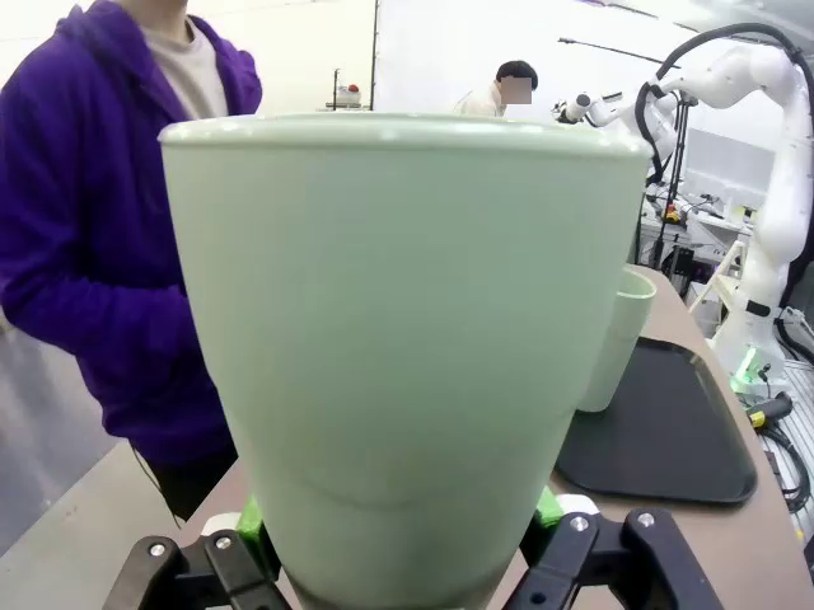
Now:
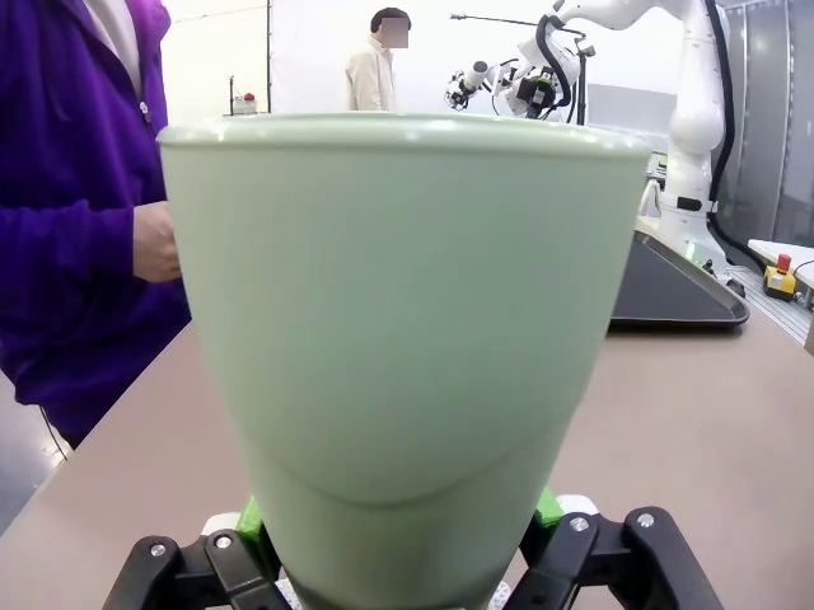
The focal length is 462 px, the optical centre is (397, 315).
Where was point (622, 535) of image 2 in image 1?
on the gripper
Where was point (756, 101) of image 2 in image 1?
out of view
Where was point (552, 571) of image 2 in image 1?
on the gripper
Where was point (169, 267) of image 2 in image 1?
hidden
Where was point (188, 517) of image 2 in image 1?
out of view
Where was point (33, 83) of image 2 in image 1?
[122, 172]
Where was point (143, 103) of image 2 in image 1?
hidden
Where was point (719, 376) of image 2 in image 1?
hidden
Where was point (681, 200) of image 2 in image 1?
[751, 303]
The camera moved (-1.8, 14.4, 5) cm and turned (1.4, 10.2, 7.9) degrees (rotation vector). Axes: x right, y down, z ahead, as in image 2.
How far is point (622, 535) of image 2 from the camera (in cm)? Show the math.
In image 1: it moves with the camera, so can't triangulate
Depth by eye ≈ 9.1 cm
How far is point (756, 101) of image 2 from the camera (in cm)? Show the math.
In image 1: out of view, so can't triangulate
Depth by eye ≈ 244.9 cm
